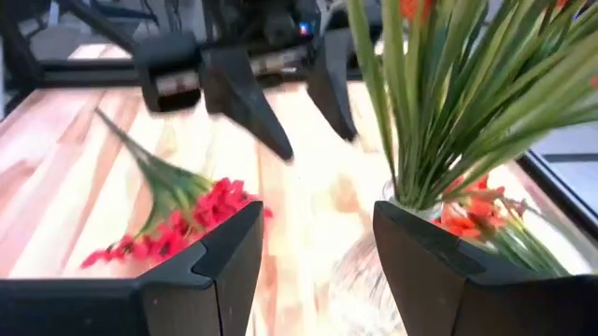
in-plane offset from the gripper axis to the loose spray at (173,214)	13.7 cm to the left / 10.0 cm down
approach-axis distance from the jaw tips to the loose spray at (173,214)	17.4 cm
